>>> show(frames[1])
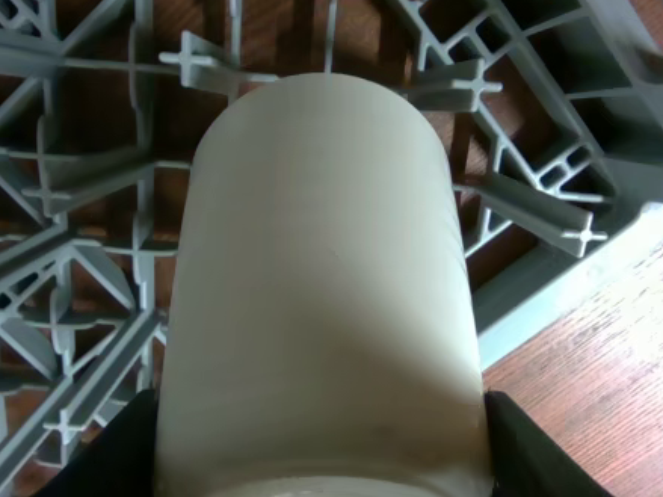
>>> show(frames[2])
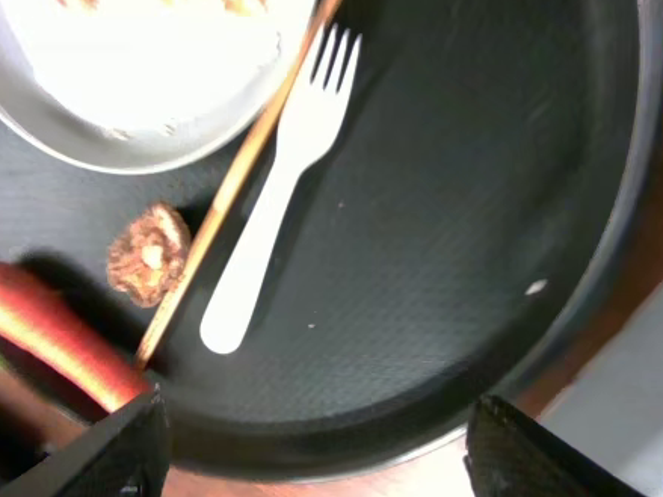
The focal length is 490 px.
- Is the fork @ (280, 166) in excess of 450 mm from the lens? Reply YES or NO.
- NO
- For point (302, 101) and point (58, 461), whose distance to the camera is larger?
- point (302, 101)
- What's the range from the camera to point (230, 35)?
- 211 mm
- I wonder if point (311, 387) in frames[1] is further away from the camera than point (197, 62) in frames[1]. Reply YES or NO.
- NO
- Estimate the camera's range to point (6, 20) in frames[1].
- 187 mm
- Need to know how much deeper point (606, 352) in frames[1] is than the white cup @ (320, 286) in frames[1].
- 178 mm
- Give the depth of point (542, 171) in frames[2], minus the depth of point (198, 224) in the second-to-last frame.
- 106 mm
